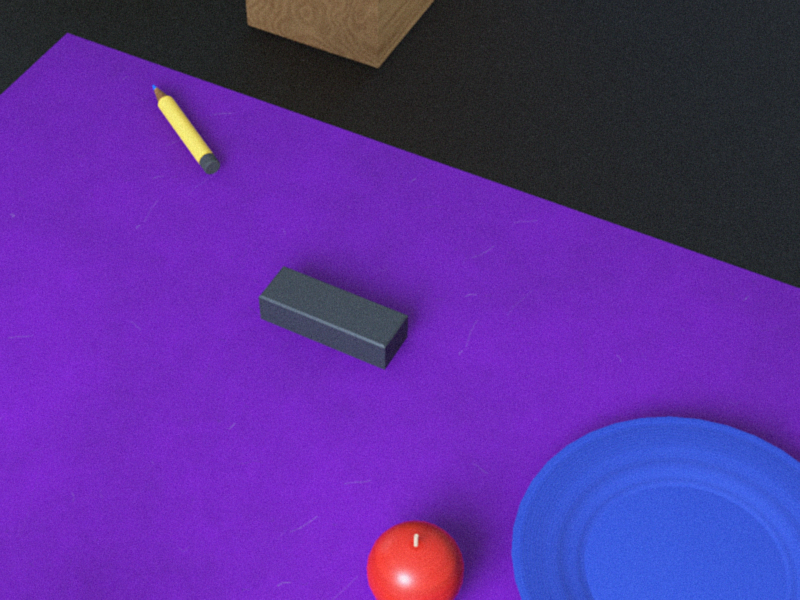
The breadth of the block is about 0.042 m.
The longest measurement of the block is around 0.108 m.
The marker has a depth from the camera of 1.206 m.
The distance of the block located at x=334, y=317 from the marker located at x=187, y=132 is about 0.250 m.
